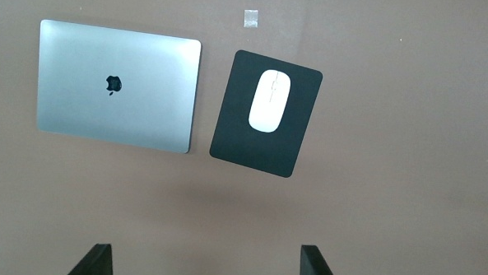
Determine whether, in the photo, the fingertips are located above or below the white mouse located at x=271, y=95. below
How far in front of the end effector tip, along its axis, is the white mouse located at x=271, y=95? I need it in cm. 43
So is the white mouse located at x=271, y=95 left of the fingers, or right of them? right
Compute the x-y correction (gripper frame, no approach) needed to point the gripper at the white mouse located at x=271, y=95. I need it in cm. 9 right / 9 up
